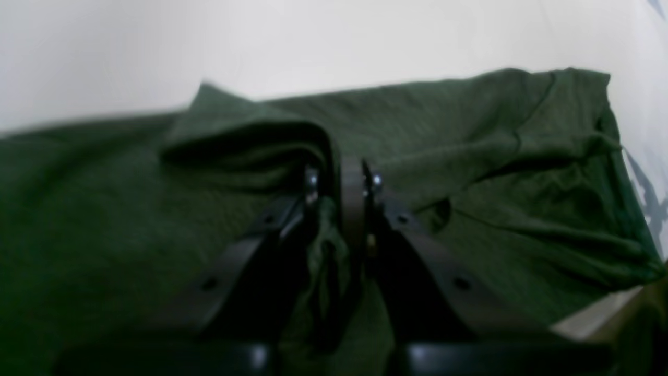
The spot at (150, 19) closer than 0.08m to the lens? No.
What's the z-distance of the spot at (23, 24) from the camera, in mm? Estimated at 130mm.
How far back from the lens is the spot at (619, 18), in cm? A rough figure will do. Roughly 28cm from the viewpoint.
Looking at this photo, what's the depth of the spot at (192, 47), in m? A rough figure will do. 0.15m, roughly.
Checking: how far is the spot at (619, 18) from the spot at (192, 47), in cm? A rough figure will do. Somewhere around 40cm.
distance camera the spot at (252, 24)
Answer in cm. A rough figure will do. That's 16cm.
